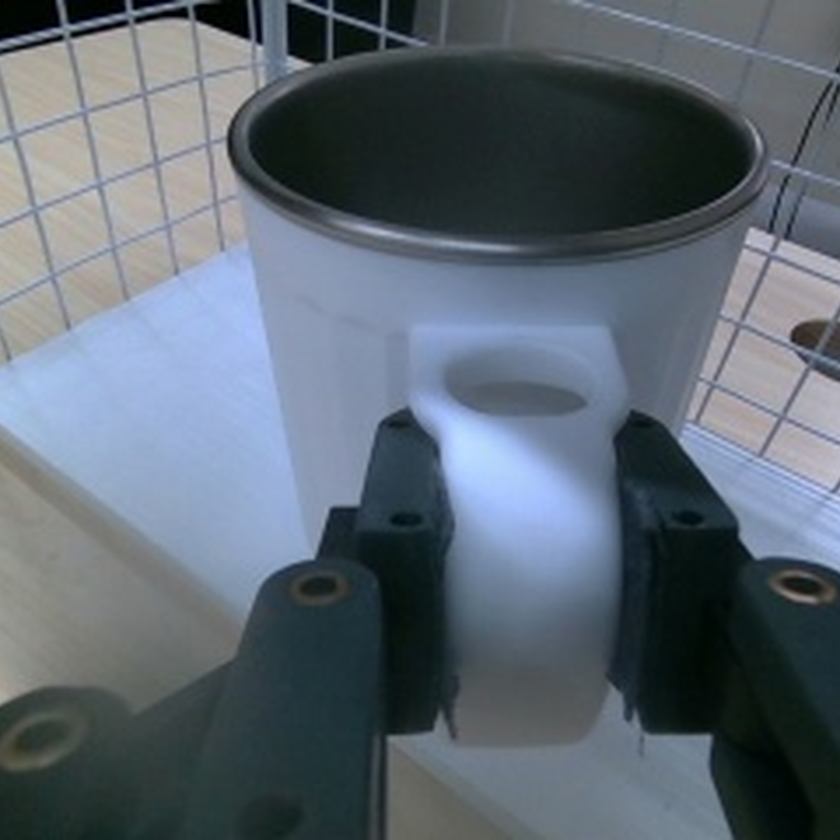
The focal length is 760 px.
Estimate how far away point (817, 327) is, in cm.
35.5
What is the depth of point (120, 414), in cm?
25.1
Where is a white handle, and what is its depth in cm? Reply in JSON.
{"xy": [547, 596], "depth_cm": 7.7}
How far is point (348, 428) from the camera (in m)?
0.128
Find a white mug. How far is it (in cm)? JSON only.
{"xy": [502, 194], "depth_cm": 18.6}
